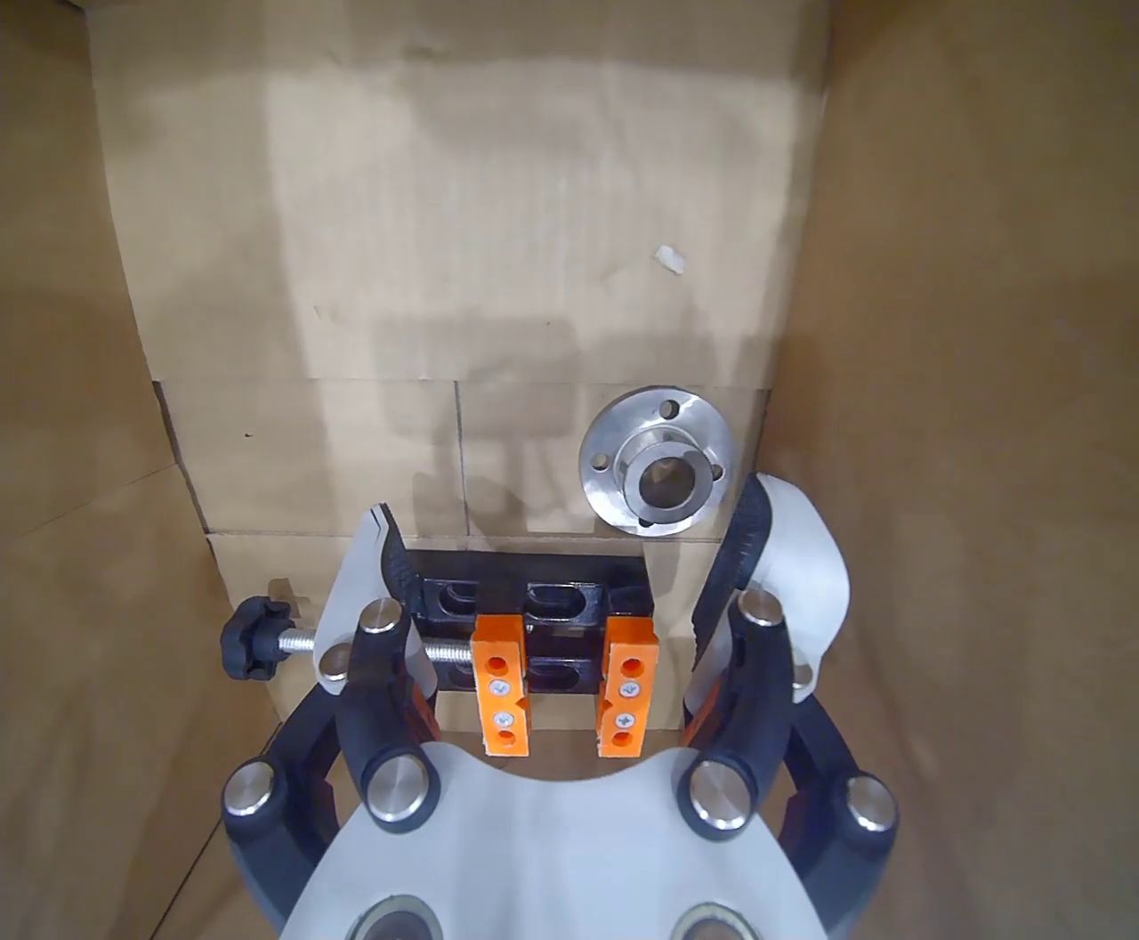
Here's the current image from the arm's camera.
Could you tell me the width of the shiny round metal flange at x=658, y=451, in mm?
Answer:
~58 mm
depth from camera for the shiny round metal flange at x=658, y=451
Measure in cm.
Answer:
~14.2 cm
